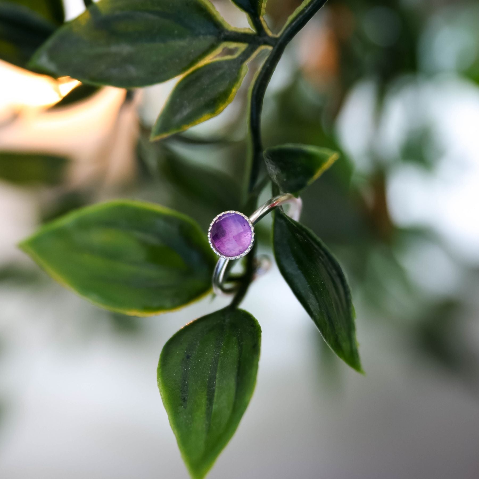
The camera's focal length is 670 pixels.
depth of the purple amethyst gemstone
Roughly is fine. Approximately 4 inches
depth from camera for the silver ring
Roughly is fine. Approximately 4 inches
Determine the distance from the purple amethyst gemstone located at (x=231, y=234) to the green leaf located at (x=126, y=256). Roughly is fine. Approximately 1 inch
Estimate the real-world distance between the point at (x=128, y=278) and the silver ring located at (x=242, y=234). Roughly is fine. Approximately 1 inch
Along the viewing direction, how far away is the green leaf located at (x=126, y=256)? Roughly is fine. Approximately 4 inches
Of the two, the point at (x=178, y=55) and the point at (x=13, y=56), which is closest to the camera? The point at (x=178, y=55)
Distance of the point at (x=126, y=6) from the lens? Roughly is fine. Approximately 4 inches
